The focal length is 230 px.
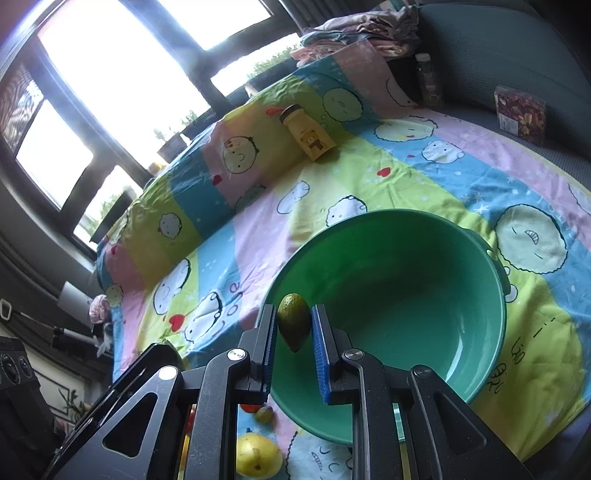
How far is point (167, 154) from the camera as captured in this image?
3.553 feet

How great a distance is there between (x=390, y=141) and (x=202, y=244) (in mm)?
497

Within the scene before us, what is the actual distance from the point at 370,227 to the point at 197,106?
48.63 inches

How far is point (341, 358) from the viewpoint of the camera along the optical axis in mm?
76

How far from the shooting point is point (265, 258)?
37.3 centimetres

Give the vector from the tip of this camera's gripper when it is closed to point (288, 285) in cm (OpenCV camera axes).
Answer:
(-0.6, -0.4, 9.7)

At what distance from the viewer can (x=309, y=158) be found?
0.507 m

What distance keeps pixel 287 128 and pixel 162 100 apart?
971mm

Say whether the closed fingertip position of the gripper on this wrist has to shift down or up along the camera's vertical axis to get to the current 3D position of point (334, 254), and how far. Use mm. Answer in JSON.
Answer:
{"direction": "up", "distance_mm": 35}

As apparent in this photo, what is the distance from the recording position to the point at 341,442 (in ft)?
0.326

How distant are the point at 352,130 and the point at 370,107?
3.90 inches

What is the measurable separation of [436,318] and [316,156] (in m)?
0.396

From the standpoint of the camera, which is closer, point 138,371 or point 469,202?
point 138,371

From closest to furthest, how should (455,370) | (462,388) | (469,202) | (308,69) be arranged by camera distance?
(462,388) < (455,370) < (469,202) < (308,69)

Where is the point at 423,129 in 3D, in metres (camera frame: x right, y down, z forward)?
(0.283, -0.268, 0.383)

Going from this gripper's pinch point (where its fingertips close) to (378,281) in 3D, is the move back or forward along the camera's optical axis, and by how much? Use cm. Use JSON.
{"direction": "forward", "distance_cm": 11.4}

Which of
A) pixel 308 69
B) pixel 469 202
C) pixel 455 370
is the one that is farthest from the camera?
pixel 308 69

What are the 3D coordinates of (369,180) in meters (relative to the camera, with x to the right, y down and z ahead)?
(0.129, -0.122, 0.356)

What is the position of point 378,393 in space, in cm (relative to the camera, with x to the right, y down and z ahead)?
(2.6, 4.3, 5.6)

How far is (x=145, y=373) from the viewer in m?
0.088

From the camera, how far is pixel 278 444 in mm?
182

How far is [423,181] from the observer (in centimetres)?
29.8

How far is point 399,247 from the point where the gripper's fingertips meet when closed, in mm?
150

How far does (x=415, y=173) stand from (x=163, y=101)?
1284 millimetres

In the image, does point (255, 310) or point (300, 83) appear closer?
point (255, 310)

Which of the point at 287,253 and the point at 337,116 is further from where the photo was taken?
the point at 337,116

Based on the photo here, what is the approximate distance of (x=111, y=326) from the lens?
0.592 metres
